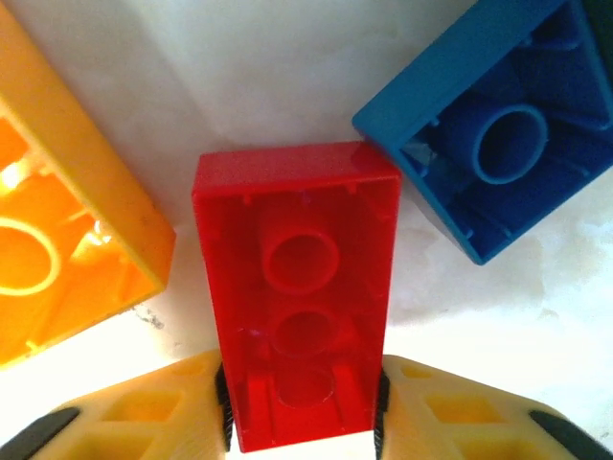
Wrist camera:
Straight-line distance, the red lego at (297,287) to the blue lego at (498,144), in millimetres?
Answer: About 43 millimetres.
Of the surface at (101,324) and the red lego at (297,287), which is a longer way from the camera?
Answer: The surface at (101,324).
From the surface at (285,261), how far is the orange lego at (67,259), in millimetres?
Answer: About 33 millimetres.
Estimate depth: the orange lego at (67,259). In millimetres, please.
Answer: About 57 millimetres.
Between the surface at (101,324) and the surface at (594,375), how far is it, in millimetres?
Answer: About 168 millimetres.
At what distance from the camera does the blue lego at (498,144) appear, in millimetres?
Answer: About 66 millimetres.
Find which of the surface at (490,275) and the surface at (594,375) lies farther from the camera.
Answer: The surface at (594,375).
